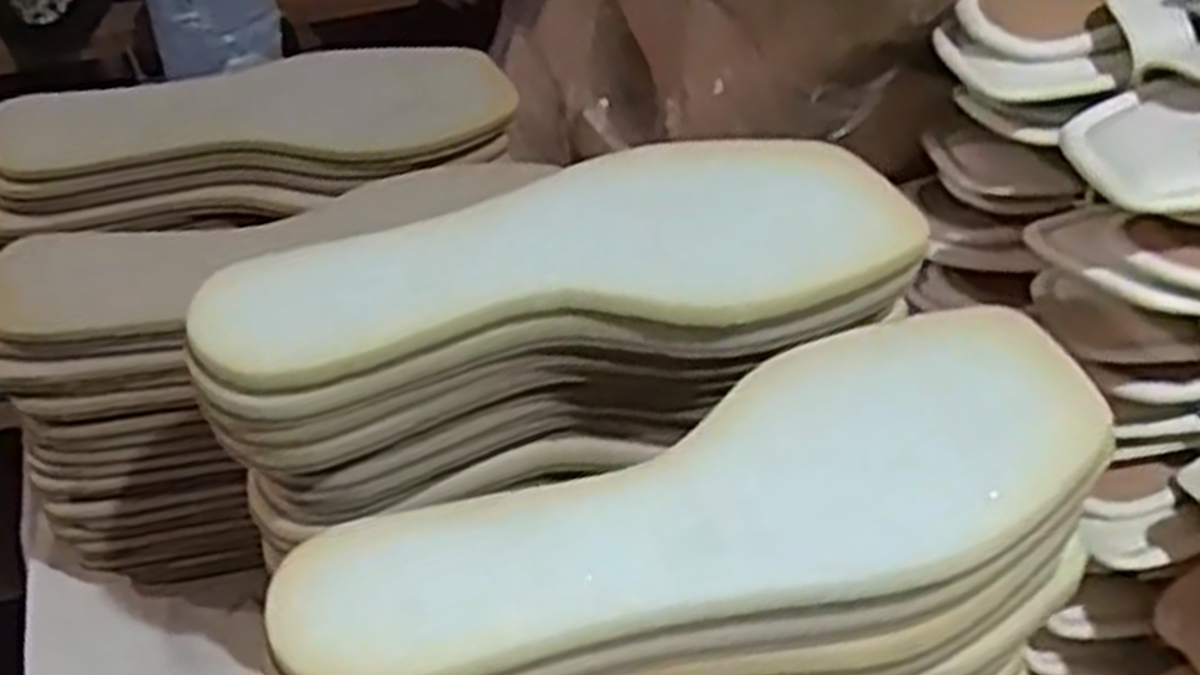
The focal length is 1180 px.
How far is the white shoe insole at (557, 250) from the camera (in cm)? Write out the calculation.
Edges: (186, 319), (923, 217)
Physical span ≈ 24.6 cm
Span in the image = √((923 - 186)² + (319 - 217)²) = 744 px
Distance = focal length × physical span / span in the image = 1180 × 24.6 / 744 = 39.0 cm
